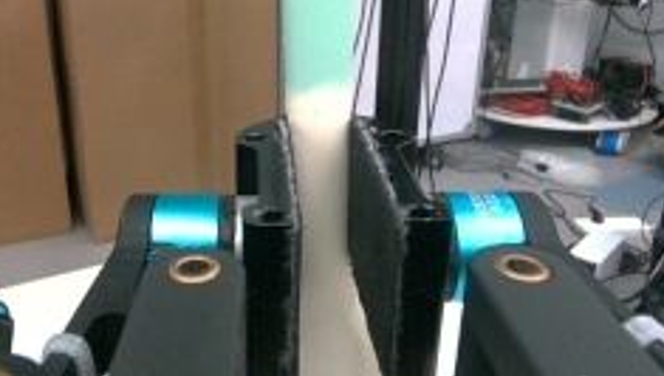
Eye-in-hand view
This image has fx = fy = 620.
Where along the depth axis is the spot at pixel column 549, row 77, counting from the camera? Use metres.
Maybe 2.99 m.
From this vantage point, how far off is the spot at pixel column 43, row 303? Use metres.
0.55 m or so.
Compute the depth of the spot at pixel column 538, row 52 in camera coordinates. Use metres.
Approximately 3.02 m.
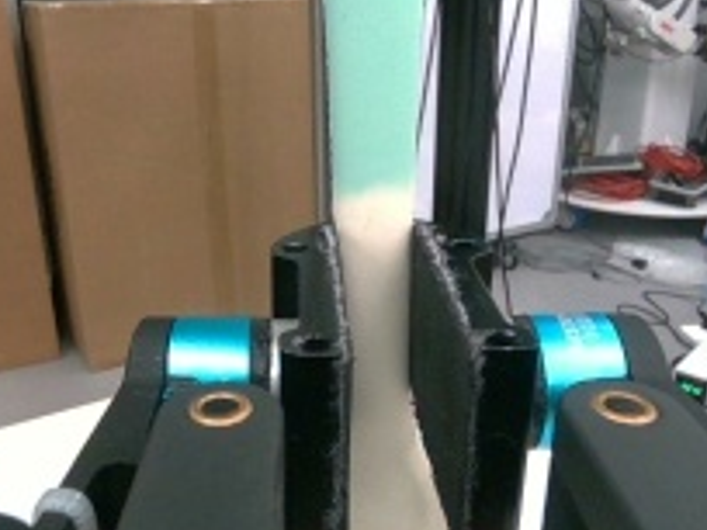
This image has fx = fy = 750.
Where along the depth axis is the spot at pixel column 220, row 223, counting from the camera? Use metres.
Maybe 2.02 m.
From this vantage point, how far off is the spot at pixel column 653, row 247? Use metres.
2.75 m or so.
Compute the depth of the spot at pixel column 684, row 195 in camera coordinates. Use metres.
Approximately 2.82 m.
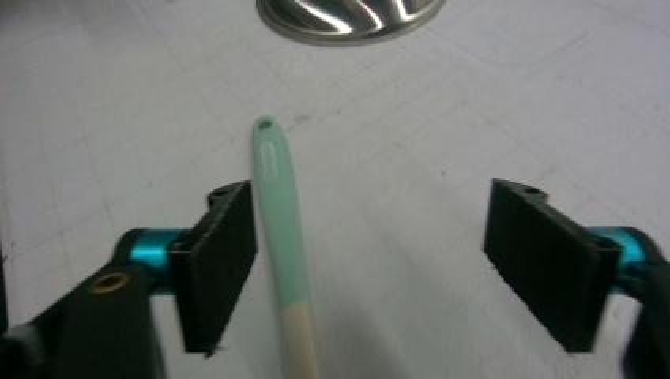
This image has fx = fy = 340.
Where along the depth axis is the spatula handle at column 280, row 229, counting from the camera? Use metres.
Maybe 0.16 m.
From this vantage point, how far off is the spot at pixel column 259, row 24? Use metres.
0.25 m or so.
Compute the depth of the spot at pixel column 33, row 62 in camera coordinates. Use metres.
Approximately 0.26 m.
